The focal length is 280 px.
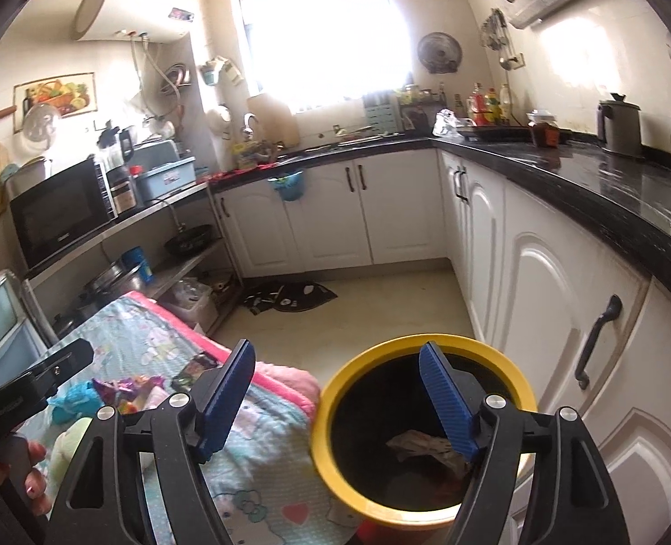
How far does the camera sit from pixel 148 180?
1078 mm

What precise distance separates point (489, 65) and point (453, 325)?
5.516 feet

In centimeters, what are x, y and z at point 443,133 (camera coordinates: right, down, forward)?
(51.8, -67.1, 114.0)

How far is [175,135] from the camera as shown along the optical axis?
149.0 cm

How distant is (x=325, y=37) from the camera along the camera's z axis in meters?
1.45

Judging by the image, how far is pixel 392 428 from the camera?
0.42 m

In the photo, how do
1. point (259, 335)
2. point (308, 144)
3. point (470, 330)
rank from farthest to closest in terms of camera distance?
point (308, 144) → point (259, 335) → point (470, 330)

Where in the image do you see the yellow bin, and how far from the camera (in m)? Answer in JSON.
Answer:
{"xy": [423, 434], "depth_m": 0.419}

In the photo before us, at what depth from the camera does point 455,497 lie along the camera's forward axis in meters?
0.30

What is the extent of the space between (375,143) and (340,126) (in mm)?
568

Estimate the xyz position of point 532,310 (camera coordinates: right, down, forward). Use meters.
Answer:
(0.339, 0.064, 0.386)

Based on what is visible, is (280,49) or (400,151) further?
(280,49)

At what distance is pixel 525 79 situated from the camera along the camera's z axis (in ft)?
2.94

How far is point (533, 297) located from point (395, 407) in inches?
11.81

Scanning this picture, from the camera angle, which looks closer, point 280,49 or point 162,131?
point 162,131

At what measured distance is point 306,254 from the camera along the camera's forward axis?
1585 mm

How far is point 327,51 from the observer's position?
4.915 feet

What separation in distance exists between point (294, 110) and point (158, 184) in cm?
109.8
